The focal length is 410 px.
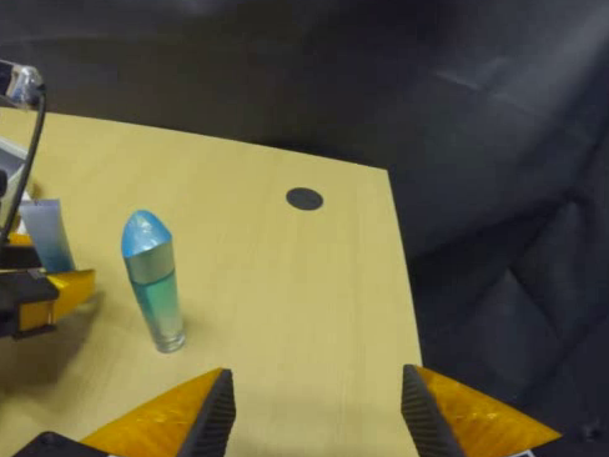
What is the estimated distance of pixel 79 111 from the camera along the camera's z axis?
71.6 cm

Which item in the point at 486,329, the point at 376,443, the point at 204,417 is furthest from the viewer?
the point at 486,329

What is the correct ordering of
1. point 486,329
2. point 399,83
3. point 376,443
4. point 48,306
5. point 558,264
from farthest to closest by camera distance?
point 486,329
point 558,264
point 399,83
point 376,443
point 48,306

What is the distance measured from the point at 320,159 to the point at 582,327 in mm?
710

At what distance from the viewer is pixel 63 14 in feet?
1.88

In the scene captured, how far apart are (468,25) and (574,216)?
0.52m

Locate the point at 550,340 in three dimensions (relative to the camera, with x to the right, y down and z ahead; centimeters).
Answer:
(59.1, 30.3, 82.2)

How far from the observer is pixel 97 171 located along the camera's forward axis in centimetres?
60.9

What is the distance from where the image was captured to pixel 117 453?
0.08 meters

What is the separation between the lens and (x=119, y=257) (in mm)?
471

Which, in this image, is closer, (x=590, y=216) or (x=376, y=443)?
(x=376, y=443)

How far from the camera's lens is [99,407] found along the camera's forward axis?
1.013 feet

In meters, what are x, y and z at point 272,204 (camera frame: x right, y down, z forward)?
(-0.047, -0.042, 0.611)

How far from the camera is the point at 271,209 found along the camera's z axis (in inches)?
23.68

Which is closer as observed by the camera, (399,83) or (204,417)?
(204,417)

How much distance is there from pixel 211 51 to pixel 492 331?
1026 millimetres

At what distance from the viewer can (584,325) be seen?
730 millimetres

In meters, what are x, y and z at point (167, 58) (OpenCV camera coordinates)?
(-0.244, -0.346, 0.647)

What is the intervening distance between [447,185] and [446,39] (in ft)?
1.07

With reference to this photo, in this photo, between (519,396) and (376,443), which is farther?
(519,396)

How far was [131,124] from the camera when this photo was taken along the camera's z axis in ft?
2.44

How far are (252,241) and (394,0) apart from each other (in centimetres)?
48.0

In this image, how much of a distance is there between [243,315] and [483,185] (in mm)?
582
